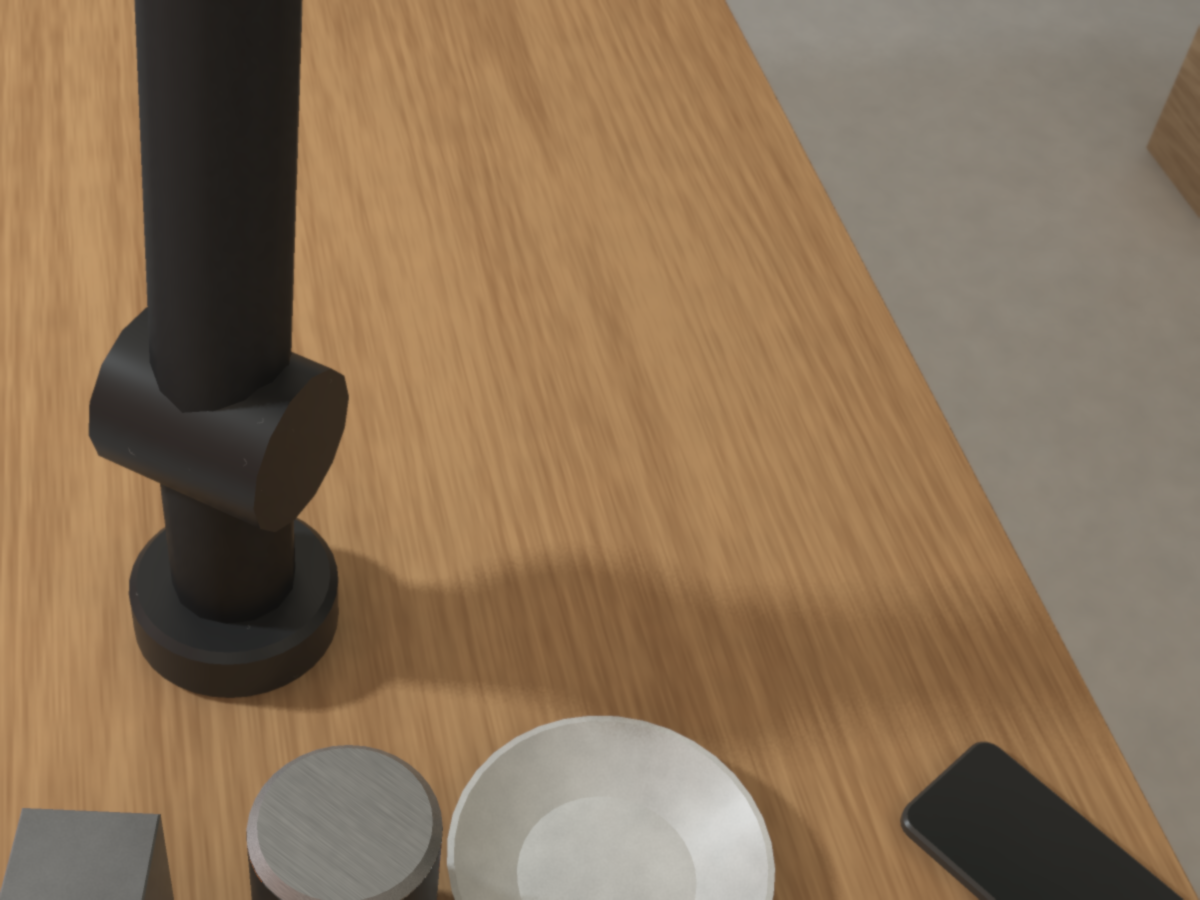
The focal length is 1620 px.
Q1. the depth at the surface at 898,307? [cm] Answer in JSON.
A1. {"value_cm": 249.4}

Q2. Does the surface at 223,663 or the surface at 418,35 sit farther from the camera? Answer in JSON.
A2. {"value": "surface at 418,35"}

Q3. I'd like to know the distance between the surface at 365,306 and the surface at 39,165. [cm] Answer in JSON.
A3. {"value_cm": 24.3}

